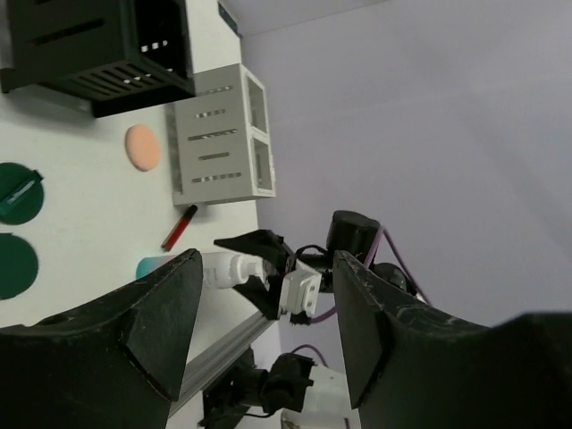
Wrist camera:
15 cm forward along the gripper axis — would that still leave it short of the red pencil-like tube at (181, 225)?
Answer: Yes.
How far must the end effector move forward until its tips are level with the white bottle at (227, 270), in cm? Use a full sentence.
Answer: To be level with the white bottle at (227, 270), the gripper must still advance 12.7 cm.
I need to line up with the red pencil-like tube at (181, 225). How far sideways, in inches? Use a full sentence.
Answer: Lining my fingers up with the red pencil-like tube at (181, 225) takes a sideways move of 5.6 in to the left.
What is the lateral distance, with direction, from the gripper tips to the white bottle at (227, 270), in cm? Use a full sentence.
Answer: I need to move sideways to line up with the white bottle at (227, 270), and the move is 5.5 cm to the left.
